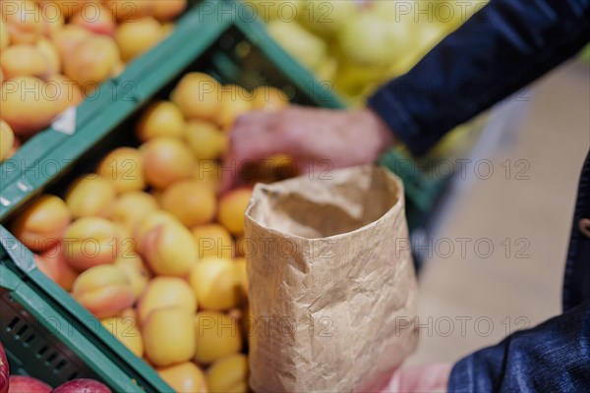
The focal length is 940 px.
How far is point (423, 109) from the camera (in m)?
0.879
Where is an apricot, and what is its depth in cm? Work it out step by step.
Position in the image: (103, 291)
Endpoints: (74, 284), (132, 297)
Span in the image = sqrt((132 - 74)**2 + (297 - 284)**2) = 59 px
True span ~ 4.8 cm
Depth = focal length * true span / span in the image = 940 * 4.8 / 59 = 76.5 cm
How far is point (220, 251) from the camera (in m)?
0.852
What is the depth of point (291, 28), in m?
1.075
